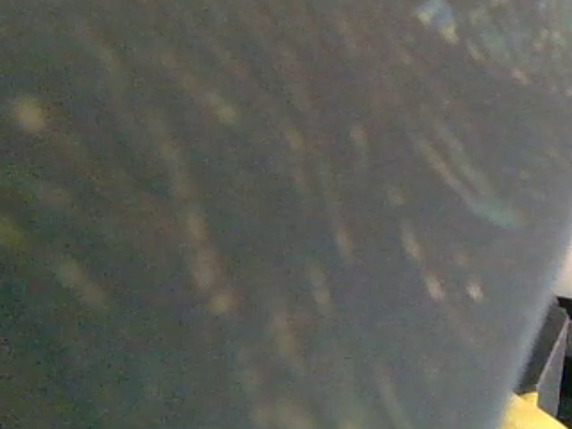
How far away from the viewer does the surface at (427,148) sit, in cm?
6.0cm
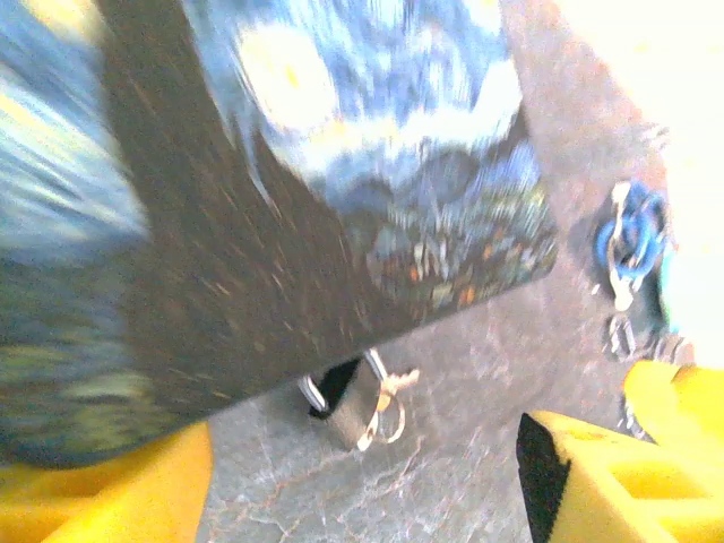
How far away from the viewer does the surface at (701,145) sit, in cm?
68.7cm
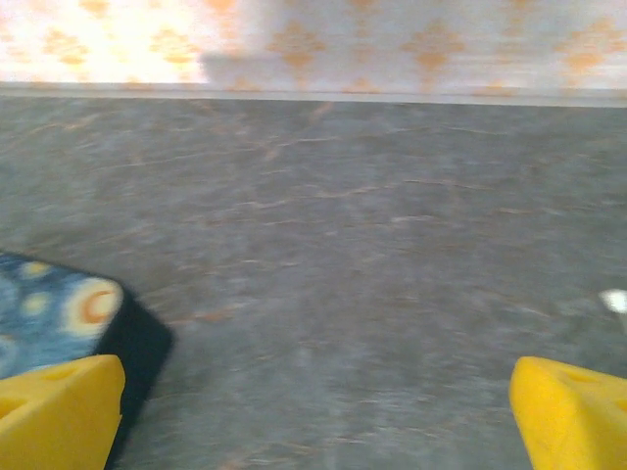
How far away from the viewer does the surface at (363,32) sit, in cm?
38.5cm
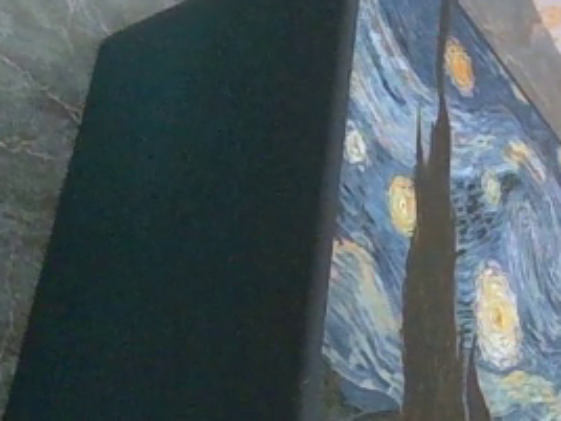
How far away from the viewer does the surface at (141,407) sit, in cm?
13.7cm
